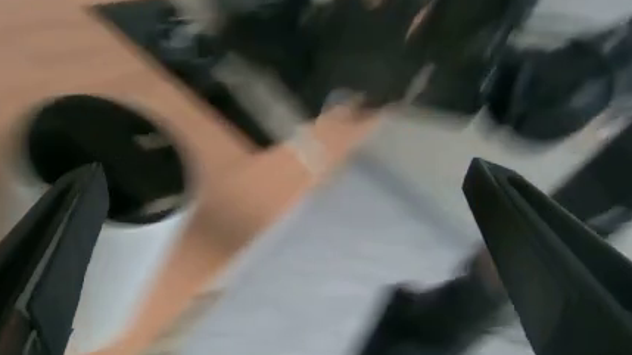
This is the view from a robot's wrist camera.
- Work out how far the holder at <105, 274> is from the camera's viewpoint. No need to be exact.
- 0.36 m
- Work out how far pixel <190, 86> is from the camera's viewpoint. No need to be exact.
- 0.84 m
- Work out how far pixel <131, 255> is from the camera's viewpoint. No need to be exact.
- 0.35 m
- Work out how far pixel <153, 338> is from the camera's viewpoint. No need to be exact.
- 0.49 m
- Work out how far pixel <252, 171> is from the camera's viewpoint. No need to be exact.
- 0.78 m
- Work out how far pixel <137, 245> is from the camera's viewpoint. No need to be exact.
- 0.35 m
